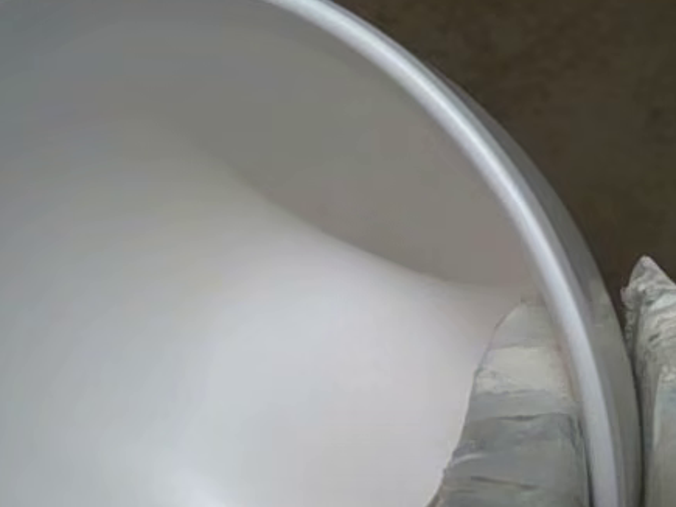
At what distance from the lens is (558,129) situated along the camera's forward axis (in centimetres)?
65.4

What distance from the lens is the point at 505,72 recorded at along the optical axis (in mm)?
672

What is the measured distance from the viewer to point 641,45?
635 millimetres

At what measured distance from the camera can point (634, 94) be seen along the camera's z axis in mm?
635
